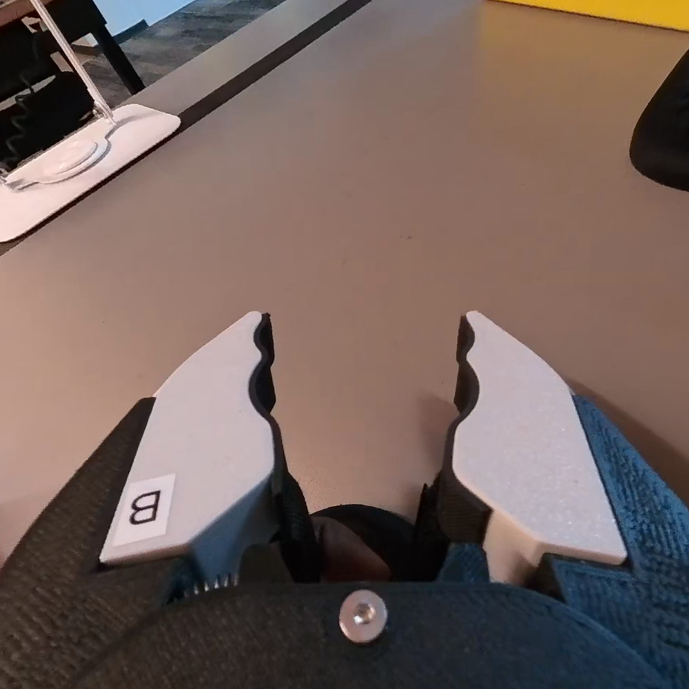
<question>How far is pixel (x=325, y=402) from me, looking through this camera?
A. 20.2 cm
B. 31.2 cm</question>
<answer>A</answer>
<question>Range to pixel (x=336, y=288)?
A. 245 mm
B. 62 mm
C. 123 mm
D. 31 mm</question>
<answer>A</answer>
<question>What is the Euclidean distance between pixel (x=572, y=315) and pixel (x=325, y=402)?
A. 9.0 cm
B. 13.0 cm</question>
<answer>B</answer>
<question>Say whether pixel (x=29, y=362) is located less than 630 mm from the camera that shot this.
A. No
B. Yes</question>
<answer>B</answer>
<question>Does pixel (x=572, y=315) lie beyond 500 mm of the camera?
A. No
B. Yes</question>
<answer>A</answer>
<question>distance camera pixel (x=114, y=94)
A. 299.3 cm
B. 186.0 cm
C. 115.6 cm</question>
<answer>A</answer>
